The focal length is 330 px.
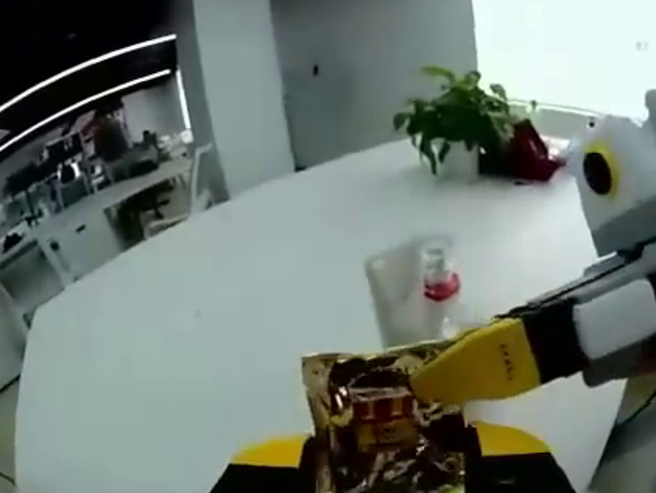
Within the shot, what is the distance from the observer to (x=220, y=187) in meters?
2.910

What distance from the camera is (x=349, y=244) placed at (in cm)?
68.1

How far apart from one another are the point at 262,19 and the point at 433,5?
4.903 feet

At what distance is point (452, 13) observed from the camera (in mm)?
1928

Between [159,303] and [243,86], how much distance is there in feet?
8.416

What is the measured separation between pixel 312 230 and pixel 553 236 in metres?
0.544

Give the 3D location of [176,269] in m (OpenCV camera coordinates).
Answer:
(-0.369, 0.047, 0.742)

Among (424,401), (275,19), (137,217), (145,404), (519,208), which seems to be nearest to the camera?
(424,401)

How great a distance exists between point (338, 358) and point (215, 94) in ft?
9.532

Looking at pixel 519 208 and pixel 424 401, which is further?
pixel 519 208

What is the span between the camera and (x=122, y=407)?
0.384 meters

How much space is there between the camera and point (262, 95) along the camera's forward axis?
2.775 meters

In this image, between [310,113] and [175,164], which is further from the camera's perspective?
[310,113]

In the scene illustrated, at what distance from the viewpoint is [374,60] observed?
261.0 cm

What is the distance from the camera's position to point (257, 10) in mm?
2406

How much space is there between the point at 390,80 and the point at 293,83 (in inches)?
50.75

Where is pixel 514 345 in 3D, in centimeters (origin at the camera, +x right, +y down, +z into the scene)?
(6.3, 3.3, 9.6)

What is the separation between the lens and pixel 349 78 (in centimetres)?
288.1

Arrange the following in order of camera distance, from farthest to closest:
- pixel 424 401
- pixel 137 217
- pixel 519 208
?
1. pixel 137 217
2. pixel 519 208
3. pixel 424 401

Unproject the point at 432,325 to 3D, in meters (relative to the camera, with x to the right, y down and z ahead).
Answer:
(0.096, 0.073, 0.289)

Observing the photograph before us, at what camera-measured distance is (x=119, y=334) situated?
1.808ft

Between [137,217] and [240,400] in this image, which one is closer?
[240,400]

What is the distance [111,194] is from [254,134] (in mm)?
1374
